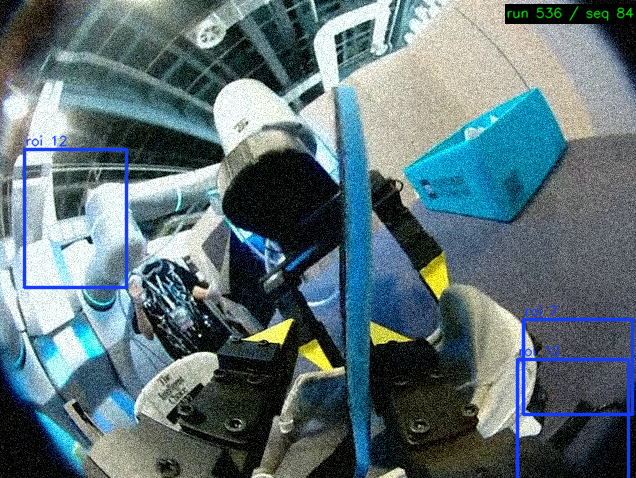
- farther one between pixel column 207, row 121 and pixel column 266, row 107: pixel column 207, row 121
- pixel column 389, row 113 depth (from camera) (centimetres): 170.3
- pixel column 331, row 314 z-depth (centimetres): 45.7
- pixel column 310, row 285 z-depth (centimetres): 81.5
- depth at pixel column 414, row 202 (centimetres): 76.1
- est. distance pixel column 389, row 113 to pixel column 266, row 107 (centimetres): 195.9
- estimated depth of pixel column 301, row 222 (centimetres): 16.2
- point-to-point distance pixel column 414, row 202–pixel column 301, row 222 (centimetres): 72.1
